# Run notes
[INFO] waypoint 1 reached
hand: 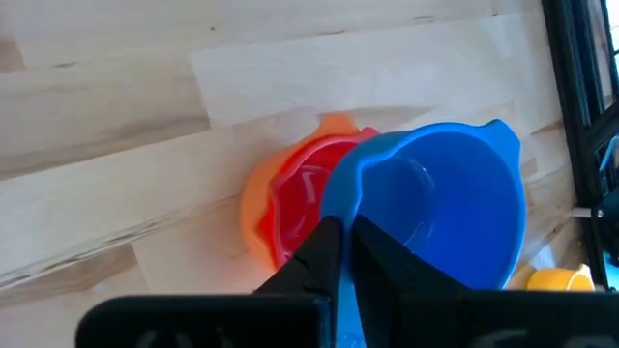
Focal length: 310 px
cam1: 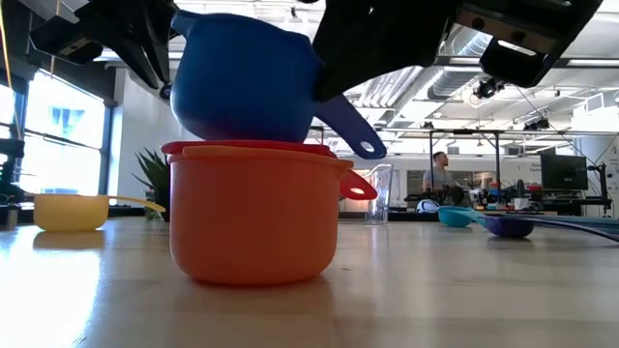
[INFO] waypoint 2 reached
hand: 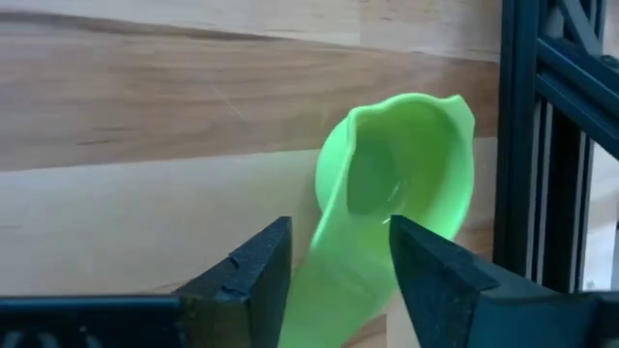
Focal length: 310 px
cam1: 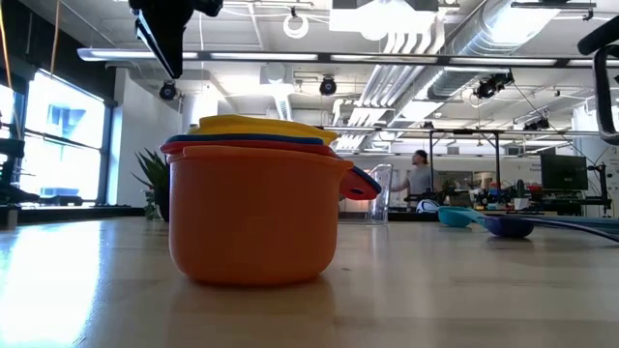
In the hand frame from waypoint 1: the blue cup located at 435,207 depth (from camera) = 14.6 centimeters
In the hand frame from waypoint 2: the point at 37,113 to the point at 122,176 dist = 2.9 centimeters
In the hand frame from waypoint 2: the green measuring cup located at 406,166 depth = 14.6 centimeters
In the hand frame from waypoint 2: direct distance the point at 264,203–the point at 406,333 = 12.1 centimeters
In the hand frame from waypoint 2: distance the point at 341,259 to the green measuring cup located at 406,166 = 5.9 centimeters
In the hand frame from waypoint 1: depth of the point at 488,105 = 31.7 centimeters
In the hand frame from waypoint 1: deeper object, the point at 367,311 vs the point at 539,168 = the point at 539,168
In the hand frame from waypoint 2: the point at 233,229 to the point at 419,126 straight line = 8.7 centimeters
